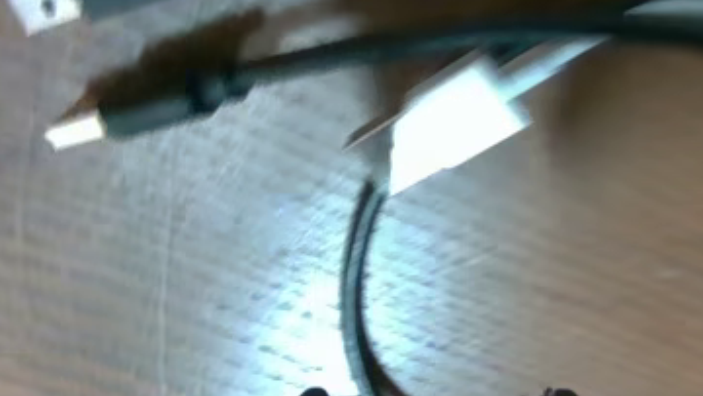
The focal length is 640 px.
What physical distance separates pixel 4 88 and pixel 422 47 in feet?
0.254

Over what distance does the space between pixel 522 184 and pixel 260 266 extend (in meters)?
0.057

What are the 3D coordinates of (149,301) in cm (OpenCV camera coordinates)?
(-4.3, 2.3, 14.5)

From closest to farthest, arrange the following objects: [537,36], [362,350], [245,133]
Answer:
[537,36]
[245,133]
[362,350]

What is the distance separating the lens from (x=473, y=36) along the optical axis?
9.3 cm

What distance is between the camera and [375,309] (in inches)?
5.49

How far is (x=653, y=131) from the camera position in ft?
0.371

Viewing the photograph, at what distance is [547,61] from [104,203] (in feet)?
0.299

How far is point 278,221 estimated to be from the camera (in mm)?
131

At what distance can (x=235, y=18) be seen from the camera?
112 millimetres

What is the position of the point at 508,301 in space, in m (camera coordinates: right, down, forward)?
(0.034, 0.023, 0.135)

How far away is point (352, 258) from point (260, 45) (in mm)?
46

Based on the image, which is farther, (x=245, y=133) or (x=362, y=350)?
(x=362, y=350)

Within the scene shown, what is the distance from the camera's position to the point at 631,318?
13.4cm

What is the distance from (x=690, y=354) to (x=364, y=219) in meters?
0.082

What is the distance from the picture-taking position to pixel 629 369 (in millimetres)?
141

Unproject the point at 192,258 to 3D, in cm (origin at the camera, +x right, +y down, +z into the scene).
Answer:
(-3.3, 1.3, 13.8)

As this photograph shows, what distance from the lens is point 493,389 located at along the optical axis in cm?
14.8

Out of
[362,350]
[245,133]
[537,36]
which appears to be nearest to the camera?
[537,36]

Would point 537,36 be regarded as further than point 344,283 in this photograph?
No

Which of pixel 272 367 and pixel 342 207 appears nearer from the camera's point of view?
pixel 342 207

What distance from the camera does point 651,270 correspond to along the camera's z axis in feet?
0.419
